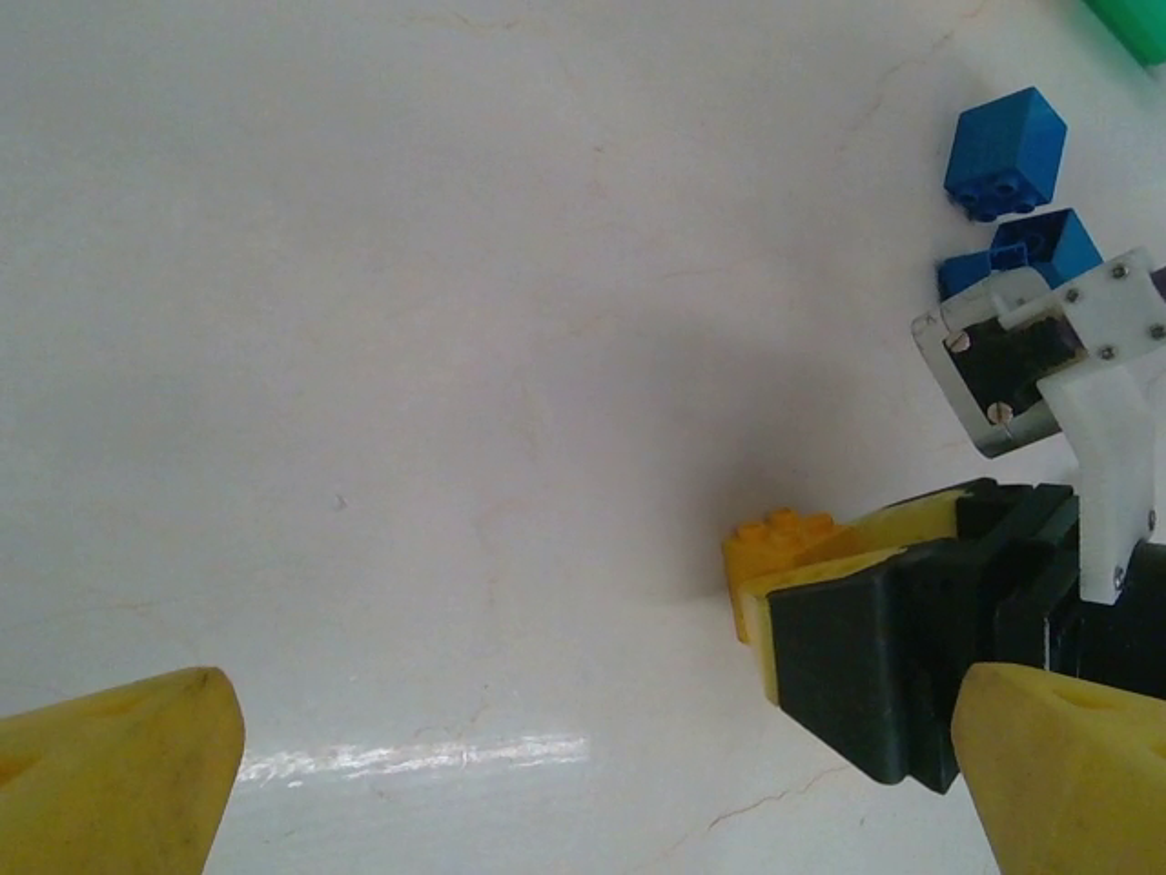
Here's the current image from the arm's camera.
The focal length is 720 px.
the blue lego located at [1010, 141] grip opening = 4.4 centimeters
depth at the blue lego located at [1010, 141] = 29.6 centimeters
